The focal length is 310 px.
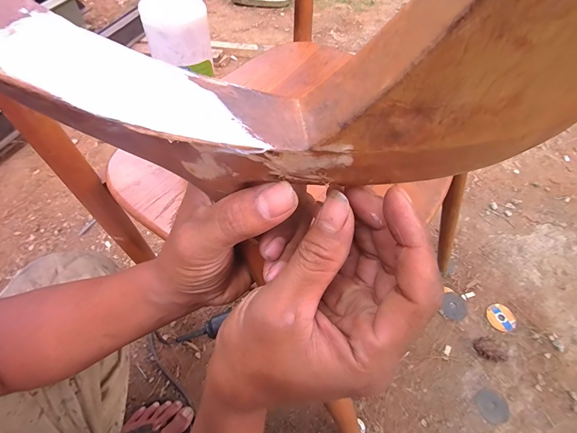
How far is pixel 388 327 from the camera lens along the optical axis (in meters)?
0.13

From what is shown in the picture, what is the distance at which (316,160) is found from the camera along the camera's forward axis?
0.395ft

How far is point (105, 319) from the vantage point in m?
0.24

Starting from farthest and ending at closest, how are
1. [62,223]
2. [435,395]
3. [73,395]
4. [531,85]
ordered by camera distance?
[62,223] → [435,395] → [73,395] → [531,85]

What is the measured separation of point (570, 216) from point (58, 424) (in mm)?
1284

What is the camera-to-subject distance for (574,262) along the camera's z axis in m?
0.83

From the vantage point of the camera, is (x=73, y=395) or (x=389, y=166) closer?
(x=389, y=166)

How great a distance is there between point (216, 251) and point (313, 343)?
6.4 centimetres

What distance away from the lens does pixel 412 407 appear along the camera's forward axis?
63.0 centimetres

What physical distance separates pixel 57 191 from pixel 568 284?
1.53 meters

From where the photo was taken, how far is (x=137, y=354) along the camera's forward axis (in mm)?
696

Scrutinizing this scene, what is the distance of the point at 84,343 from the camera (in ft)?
0.82

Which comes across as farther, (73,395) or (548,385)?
(548,385)

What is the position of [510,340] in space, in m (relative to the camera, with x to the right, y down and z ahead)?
(0.515, 0.286, 0.713)

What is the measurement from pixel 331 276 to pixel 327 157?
5.8cm

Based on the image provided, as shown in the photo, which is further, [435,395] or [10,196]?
[10,196]

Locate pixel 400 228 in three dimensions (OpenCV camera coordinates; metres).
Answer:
(0.047, 0.005, 0.130)

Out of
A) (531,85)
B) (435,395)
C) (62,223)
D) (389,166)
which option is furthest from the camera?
(62,223)

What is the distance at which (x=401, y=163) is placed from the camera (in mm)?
126

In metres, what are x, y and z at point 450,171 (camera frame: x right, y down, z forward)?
(0.074, -0.021, 0.140)

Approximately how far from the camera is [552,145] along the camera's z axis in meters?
1.17

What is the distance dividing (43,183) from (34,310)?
999 millimetres

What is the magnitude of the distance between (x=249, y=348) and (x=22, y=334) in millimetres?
239
